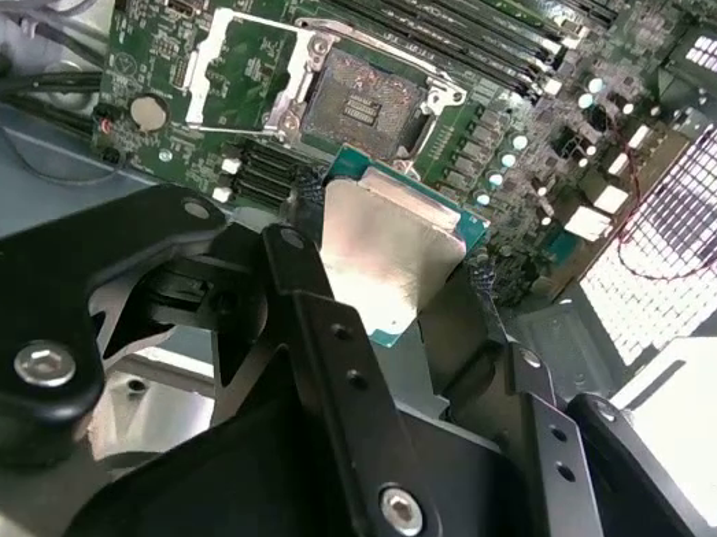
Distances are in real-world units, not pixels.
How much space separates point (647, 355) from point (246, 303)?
0.227m

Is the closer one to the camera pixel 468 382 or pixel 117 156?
pixel 468 382

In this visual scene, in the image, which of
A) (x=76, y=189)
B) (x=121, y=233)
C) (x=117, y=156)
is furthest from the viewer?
(x=117, y=156)

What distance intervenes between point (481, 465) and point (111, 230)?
0.070 m

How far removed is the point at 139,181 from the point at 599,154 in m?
0.281

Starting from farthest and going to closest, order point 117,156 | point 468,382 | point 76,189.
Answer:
point 117,156, point 76,189, point 468,382

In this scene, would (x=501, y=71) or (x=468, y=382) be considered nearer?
(x=468, y=382)

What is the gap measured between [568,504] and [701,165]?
0.266 meters

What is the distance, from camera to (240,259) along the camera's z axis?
0.341ft

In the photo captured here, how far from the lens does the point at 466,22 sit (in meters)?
0.290

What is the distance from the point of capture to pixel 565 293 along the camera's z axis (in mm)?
348

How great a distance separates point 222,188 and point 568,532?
0.292 meters

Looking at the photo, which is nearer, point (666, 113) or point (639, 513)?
point (639, 513)

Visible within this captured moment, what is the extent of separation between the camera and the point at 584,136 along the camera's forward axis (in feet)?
1.067

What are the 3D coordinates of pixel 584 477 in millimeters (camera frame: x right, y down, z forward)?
(35, 33, 85)

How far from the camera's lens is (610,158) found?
1.064 ft

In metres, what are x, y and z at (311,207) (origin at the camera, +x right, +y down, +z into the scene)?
(-0.011, -0.014, 0.129)

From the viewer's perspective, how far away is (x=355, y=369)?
0.079 meters

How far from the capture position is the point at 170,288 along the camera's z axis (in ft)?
0.327

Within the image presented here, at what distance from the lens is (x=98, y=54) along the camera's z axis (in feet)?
1.027

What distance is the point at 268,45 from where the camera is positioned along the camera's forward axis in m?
0.298

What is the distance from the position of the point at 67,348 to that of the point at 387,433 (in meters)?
0.041

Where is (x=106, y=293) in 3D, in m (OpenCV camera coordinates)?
(-0.038, 0.004, 0.080)
